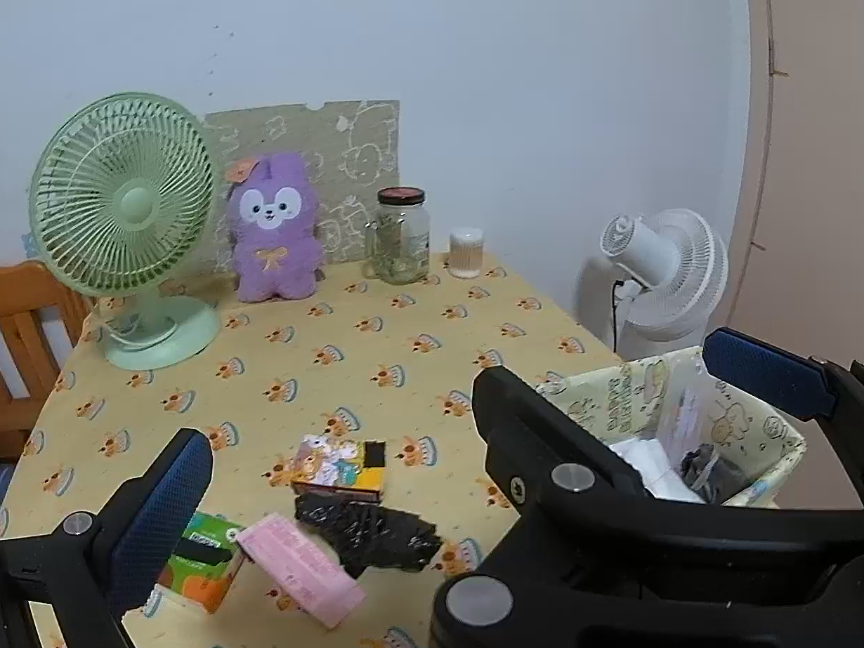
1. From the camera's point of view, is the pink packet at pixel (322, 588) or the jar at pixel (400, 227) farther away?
the jar
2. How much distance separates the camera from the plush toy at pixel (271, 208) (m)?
roughly 0.601 m
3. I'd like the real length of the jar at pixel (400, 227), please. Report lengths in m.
roughly 0.151 m
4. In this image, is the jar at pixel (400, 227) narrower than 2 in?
no
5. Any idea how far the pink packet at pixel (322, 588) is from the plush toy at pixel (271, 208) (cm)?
roughly 50.4 cm
